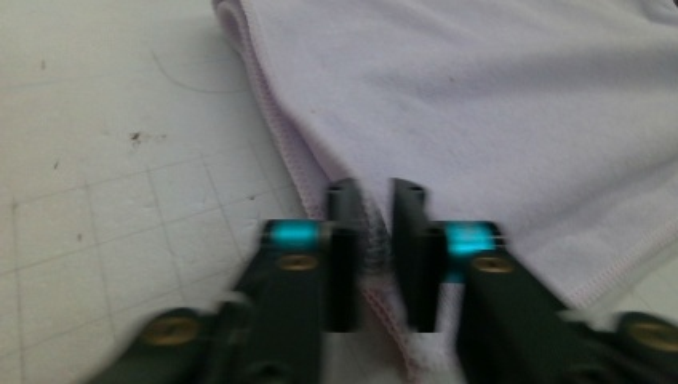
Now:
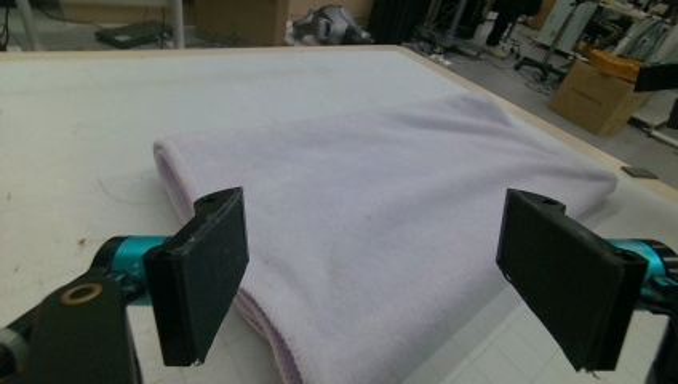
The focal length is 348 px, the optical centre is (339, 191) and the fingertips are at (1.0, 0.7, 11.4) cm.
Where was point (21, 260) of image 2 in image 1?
[62, 153]
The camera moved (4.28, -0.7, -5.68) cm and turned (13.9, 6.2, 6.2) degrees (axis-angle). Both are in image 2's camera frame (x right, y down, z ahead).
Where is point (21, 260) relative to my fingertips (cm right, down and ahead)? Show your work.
In image 1: (62, 153)
Lens distortion: small
With the camera's turn undone = (62, 153) rotated by (-13.9, -6.2, -6.2) degrees = (-8, 274)
Disparity in x = -8 - 21 = -29 px
Pixels from centre = -8 - 339 = -347 px
Depth = (focal length * move right - pixels from centre * move ahead) / disparity = (348 * 4.28 - (-347) * (-5.68)) / (-29) = (1489.44 - 1970.96) / (-29) = -481.52 / (-29) = 16.6 cm
Right of the camera = (x - centre x) * depth / focal length = (21 - 339) * 16.6 / 348 = -15.2 cm
Down from the camera = (y - centre y) * depth / focal length = (260 - 191) * 16.6 / 348 = 3.3 cm
From the fingertips = (right, down, depth) - fingertips = (-15.2, 3.3, 16.6) - (1.0, 0.7, 11.4) = (-16.2, 2.6, 5.2) cm
Between the fingers? no
